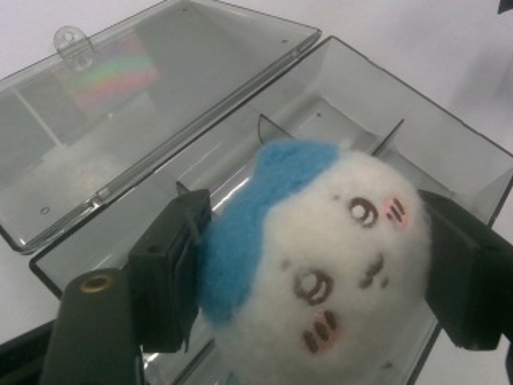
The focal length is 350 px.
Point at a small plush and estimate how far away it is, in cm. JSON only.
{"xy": [315, 257], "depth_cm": 6.5}
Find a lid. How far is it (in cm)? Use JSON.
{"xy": [53, 140], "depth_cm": 18.4}
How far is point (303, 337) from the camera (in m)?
0.064
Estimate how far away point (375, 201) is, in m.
0.072
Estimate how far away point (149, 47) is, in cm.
22.8
